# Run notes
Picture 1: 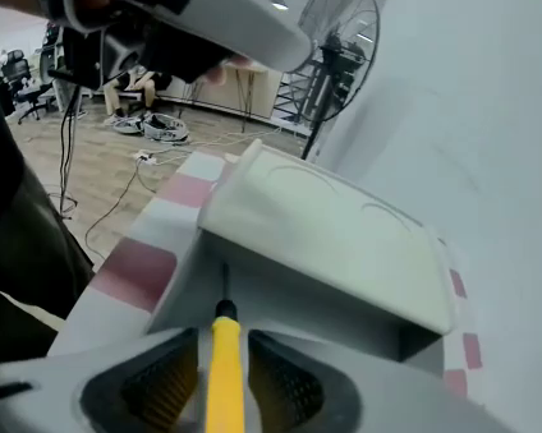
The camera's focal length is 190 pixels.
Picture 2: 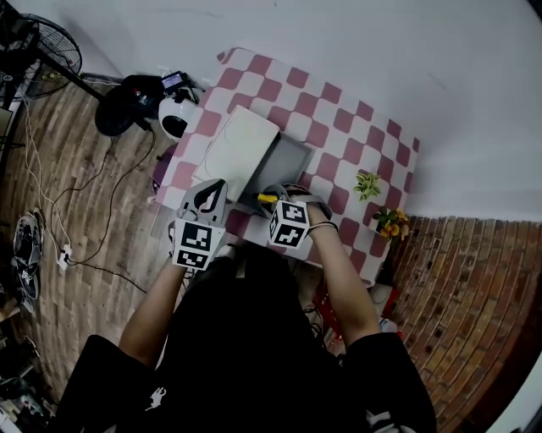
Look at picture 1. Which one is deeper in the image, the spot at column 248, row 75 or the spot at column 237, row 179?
spot at column 248, row 75
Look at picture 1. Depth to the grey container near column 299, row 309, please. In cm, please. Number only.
17.8
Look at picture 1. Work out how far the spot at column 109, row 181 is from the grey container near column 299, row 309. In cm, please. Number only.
178.4
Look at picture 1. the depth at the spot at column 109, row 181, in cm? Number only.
126.2
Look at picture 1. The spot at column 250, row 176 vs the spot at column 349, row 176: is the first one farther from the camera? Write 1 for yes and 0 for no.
0
